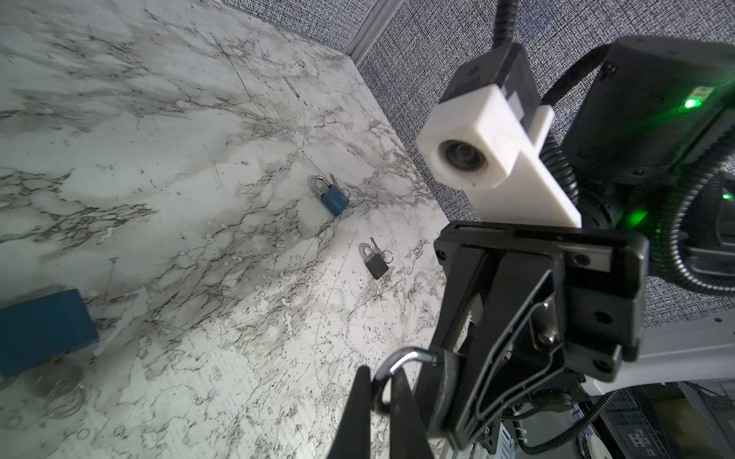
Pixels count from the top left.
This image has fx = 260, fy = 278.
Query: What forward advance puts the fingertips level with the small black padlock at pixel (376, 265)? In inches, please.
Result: 10.5
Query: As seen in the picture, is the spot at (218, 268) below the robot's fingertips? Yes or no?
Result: no
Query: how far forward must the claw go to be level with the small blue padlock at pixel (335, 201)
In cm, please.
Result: 29.7
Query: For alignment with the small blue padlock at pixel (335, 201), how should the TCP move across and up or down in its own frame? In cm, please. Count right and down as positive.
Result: -5.8, 3.9
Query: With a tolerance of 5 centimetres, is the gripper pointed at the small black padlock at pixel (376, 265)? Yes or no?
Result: no
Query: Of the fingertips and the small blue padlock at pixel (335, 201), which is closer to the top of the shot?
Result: the small blue padlock at pixel (335, 201)
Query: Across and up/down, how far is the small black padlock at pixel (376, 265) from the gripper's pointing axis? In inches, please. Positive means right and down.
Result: 0.1, 4.9
